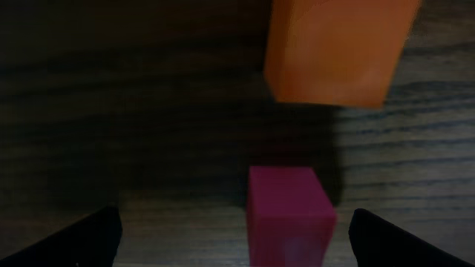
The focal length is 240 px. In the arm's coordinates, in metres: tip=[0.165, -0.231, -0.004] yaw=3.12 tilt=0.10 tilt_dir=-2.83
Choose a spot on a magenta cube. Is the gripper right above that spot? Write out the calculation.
Magenta cube: pixel (289, 215)
Spot straight below the gripper: (232, 204)
Error right in the picture ≈ 0.018 m
Error up in the picture ≈ 0.019 m (measured in the arm's xy plane; from this camera angle, the point appears below the landing spot)
Picture right, in the arm's axes = (cos(yaw), sin(yaw)) = (cos(3.12), sin(3.12)) = (-1.000, 0.022)
Picture up, in the arm's axes = (-sin(yaw), cos(yaw)) = (-0.022, -1.000)
Move = error right × picture right + error up × picture up = 0.018 × (-1.000, 0.022) + 0.019 × (-0.022, -1.000) = (-0.018, -0.019) m
New position = tip + move = (0.165, -0.231) + (-0.018, -0.019) = (0.147, -0.250) m
Length of the move = √((-0.018)² + (-0.019)²) = 0.026 m
Lined up (within 0.02 m)? 0.026 ≥ 0.02, so no
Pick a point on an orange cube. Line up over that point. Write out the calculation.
Orange cube: pixel (338, 48)
Spot straight below the gripper: (232, 204)
Error right in the picture ≈ 0.024 m
Error up in the picture ≈ 0.068 m
Picture right, in the arm's axes = (cos(yaw), sin(yaw)) = (cos(3.12), sin(3.12)) = (-1.000, 0.022)
Picture up, in the arm's axes = (-sin(yaw), cos(yaw)) = (-0.022, -1.000)
Move = error right × picture right + error up × picture up = 0.024 × (-1.000, 0.022) + 0.068 × (-0.022, -1.000) = (-0.025, -0.067) m
New position = tip + move = (0.165, -0.231) + (-0.025, -0.067) = (0.140, -0.298) m
Length of the move = √((-0.025)² + (-0.067)²) = 0.072 m
Already lined up (within 0.02 m)? 0.072 ≥ 0.02, so no
